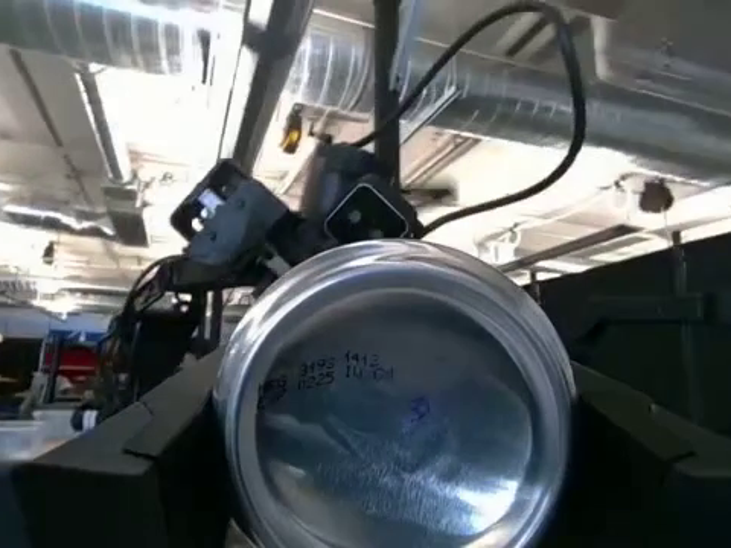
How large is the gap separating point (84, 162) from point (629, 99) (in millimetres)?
4082

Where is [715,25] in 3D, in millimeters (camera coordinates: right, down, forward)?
(1868, -1334, 2724)

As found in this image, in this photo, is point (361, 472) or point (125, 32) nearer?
point (361, 472)

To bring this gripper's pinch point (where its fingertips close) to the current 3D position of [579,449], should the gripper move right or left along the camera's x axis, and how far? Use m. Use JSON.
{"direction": "right", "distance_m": 0.029}

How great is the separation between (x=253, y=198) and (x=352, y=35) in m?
2.319

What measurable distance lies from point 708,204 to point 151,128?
454.4cm

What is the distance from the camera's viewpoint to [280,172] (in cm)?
374.3

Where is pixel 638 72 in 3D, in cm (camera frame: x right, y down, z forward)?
(148.8, -110.2, 275.5)

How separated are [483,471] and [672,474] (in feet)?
0.090

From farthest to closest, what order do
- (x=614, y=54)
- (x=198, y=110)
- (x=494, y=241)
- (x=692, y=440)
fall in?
(x=494, y=241) > (x=198, y=110) > (x=614, y=54) > (x=692, y=440)

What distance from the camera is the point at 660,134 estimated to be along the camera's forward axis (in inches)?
119.68

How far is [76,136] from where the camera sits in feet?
12.303

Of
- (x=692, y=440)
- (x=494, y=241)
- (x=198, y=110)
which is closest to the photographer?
(x=692, y=440)

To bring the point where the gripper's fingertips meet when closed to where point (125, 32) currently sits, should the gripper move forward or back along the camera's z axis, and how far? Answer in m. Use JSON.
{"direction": "forward", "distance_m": 2.035}

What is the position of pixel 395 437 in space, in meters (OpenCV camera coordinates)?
(0.005, 0.027, 0.081)

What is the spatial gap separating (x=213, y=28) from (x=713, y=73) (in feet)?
8.941

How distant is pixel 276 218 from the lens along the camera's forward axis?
29.6cm

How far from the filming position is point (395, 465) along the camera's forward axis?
0.081 m

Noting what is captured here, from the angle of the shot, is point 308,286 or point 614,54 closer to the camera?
point 308,286

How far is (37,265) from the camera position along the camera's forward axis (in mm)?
4940

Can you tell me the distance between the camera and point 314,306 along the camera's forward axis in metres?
0.075

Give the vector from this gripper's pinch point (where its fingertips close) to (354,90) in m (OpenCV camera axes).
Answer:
(-0.067, -0.963, 2.429)

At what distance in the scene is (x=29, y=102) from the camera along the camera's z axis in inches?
134.25

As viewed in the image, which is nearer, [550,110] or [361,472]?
[361,472]

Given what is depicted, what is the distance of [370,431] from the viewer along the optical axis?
0.080m

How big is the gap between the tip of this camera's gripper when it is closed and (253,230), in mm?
203

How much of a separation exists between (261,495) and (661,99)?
138.96 inches
